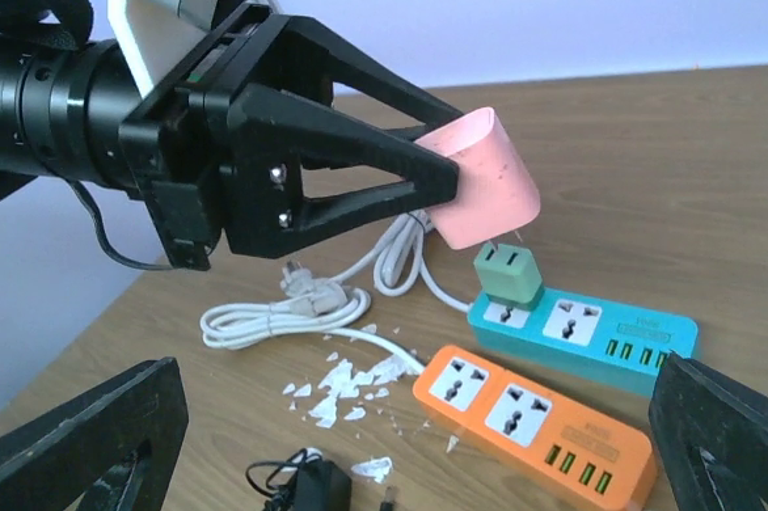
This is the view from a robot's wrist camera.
Were the photo printed and hung upside down on a wall, which of the teal power strip at pixel (596, 340) or the orange power strip at pixel (589, 457) would be seen nearer the floor?
=> the teal power strip
Would rotating the camera to the right push the green plug at pixel (507, 270) further from the centre of view?
=> no
If this photo were printed as a transparency, would the teal power strip at pixel (596, 340) appear on the right or left when viewed face-down?
=> left
If the two vertical halves of the frame changed places, would the teal power strip at pixel (596, 340) be found to the left of the centre line?
=> yes
If the gripper shifted slightly right, as seen from its camera, would its distance to the green plug at pixel (507, 270) become larger or smaller?
=> smaller
Assuming identical actual sizes, which would cover fewer pixels: the pink plug at pixel (498, 198) or the teal power strip at pixel (596, 340)?
=> the teal power strip
